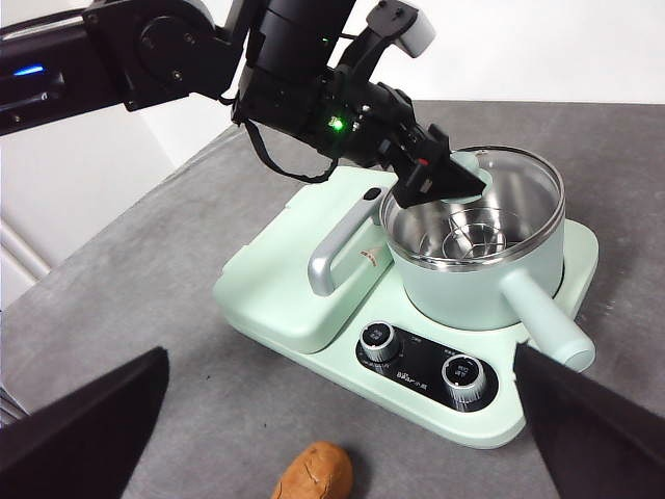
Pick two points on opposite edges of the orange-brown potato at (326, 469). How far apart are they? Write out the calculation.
Actual size ≈ 5.7 cm
Endpoints: (285, 469), (352, 469)
Size in pixels = 352 - 285 = 67 px
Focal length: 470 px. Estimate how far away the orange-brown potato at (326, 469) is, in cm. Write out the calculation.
Depth = focal length * actual size / size in pixels = 470 * 5.7 / 67 = 40.0 cm
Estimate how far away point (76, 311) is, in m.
0.734
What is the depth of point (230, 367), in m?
0.555
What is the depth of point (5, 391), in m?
0.649
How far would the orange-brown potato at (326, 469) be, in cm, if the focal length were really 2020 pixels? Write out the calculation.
Depth = focal length * actual size / size in pixels = 2020 * 5.7 / 67 = 171.9 cm
